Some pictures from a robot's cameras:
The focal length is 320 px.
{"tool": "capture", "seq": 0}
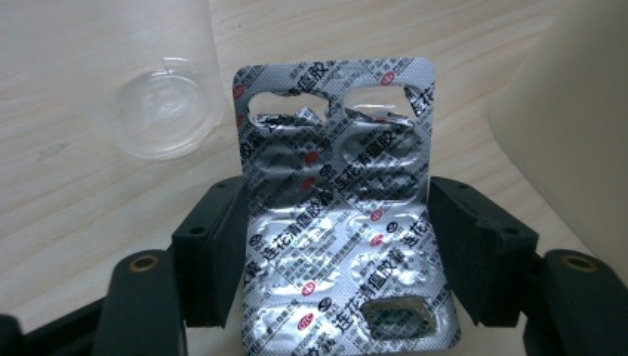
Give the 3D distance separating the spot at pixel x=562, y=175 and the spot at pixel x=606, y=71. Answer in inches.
1.5
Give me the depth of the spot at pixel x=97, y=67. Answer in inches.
5.6
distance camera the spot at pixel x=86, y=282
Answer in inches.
4.0
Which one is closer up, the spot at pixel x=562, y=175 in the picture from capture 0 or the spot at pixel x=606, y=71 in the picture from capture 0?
spot at pixel x=606, y=71 in the picture from capture 0
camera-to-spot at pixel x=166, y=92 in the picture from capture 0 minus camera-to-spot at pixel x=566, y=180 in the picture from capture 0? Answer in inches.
1.0
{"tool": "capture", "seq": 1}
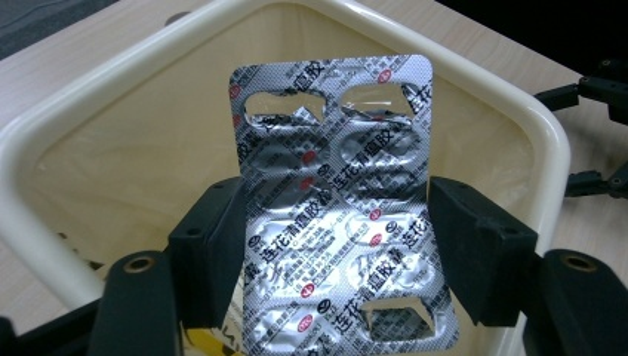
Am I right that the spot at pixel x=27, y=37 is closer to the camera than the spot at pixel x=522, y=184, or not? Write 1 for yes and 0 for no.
0
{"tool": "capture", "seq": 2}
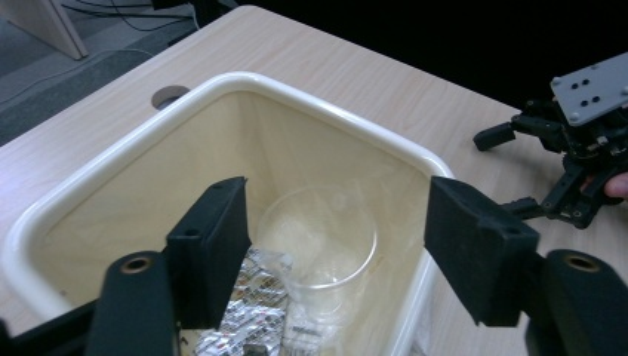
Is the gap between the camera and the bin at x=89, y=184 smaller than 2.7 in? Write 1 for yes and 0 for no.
0
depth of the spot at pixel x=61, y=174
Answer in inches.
12.7
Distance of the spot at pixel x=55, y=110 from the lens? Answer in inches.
49.1
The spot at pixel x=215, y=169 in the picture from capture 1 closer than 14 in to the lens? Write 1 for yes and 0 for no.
1
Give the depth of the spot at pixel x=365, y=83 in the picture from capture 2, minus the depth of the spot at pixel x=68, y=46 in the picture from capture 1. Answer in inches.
5.1
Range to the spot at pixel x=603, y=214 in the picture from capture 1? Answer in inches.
11.4
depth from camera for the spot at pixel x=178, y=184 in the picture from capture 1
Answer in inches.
6.8
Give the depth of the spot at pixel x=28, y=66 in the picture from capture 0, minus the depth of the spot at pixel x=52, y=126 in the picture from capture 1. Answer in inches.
1.6
